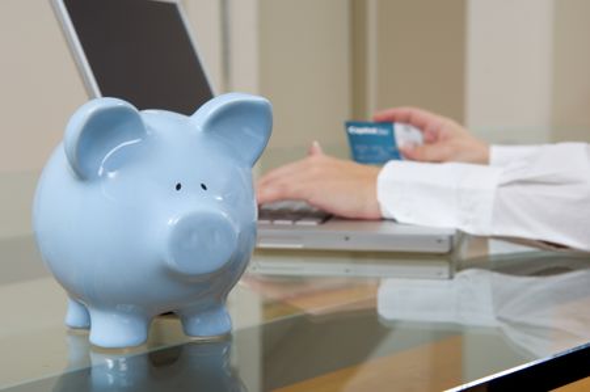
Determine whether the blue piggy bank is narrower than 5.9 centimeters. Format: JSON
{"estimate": false}
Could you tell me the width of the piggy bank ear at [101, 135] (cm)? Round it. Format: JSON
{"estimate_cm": 4}
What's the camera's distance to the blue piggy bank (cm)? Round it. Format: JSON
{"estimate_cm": 77}
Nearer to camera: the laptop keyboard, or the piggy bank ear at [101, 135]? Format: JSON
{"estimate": "piggy bank ear"}
